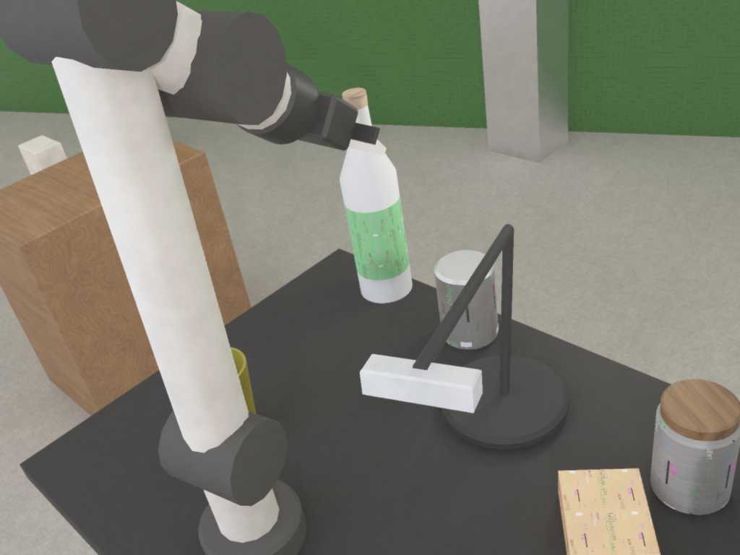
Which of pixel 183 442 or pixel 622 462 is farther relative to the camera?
pixel 622 462

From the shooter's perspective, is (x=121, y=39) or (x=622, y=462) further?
(x=622, y=462)

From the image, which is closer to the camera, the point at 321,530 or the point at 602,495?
the point at 602,495

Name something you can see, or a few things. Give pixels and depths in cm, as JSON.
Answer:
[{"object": "can", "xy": [480, 308], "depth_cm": 94.0}]

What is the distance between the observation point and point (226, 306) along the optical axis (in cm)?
230.9

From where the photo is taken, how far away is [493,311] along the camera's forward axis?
959 mm

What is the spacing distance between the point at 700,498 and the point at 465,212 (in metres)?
2.154

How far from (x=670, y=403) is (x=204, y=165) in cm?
162.8

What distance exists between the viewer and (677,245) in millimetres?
2461

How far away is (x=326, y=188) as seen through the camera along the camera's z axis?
3140 millimetres

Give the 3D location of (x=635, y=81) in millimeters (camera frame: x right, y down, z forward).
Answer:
(1048, -774, 3012)

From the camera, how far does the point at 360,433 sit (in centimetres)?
88.9

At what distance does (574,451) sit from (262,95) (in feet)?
1.663

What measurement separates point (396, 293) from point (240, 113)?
0.563 m

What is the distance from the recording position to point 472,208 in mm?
2839

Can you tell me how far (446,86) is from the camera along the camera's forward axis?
334.3 cm

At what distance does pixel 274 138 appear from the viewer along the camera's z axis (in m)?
0.657

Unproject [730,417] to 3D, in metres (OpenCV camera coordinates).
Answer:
(0.320, 0.124, 0.677)
